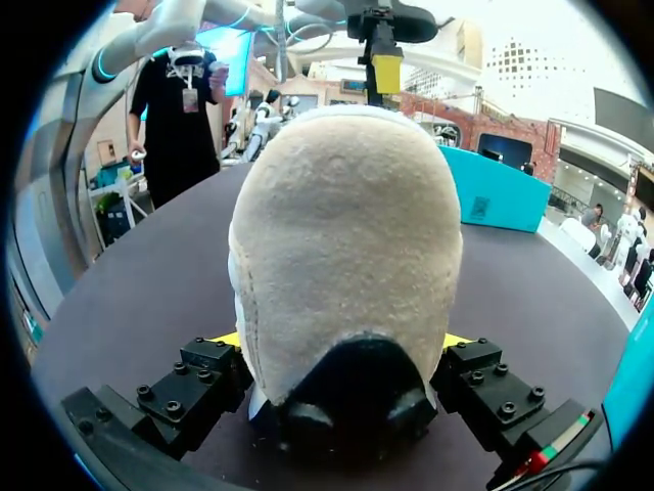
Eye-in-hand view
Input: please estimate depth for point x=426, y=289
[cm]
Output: 5.7 cm, roughly.
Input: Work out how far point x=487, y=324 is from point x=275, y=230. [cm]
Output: About 20.2 cm, straight-line.
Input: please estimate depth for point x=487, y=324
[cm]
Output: Depth: 16.0 cm.
